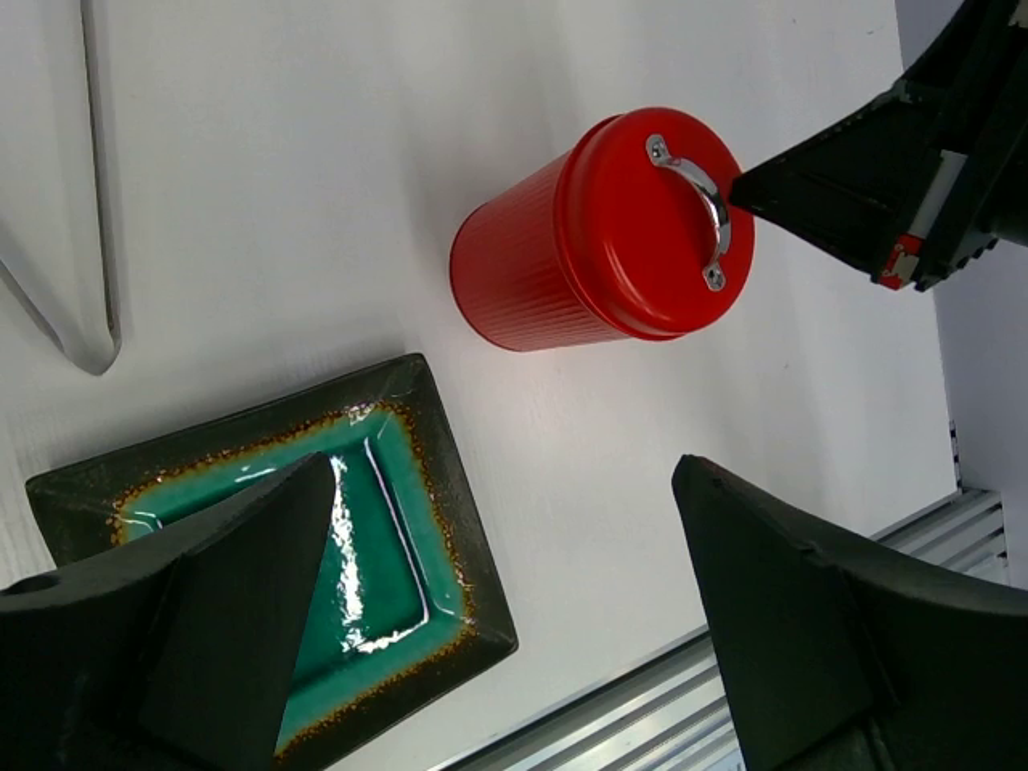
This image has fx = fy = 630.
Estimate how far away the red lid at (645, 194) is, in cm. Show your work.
True size ≈ 10.0 cm
Endpoints: (624, 115), (682, 332)
Size in pixels = √((682 - 624)² + (332 - 115)²) = 225 px
Distance from the camera = focal length · true size / size in pixels = 630 · 10.0 / 225 = 28.0 cm
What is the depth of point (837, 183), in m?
0.250
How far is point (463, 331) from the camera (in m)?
0.411
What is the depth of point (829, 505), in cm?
58.3
